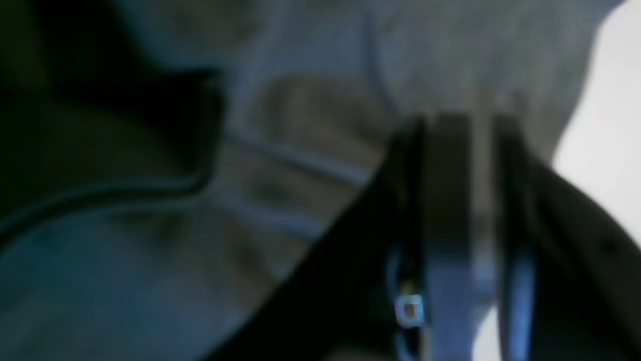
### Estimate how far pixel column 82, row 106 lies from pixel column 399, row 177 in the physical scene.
A straight line from pixel column 399, row 177 to pixel column 82, row 106 would be 5.4 cm long.

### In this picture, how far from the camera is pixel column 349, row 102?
In camera coordinates, pixel column 349, row 102 has a depth of 15.6 cm.

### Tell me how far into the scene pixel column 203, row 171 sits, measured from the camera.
The estimated depth of pixel column 203, row 171 from the camera is 11.7 cm.

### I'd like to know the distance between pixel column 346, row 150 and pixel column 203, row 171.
Between pixel column 346, row 150 and pixel column 203, row 171, the distance is 5.1 cm.

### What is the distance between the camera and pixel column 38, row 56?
The distance from the camera to pixel column 38, row 56 is 11.4 cm.

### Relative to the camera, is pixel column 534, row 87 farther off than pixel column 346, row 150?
Yep

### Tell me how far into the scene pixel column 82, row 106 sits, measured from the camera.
Pixel column 82, row 106 has a depth from the camera of 11.1 cm.

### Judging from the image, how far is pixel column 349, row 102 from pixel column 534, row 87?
The Euclidean distance from pixel column 349, row 102 to pixel column 534, row 87 measures 8.4 cm.

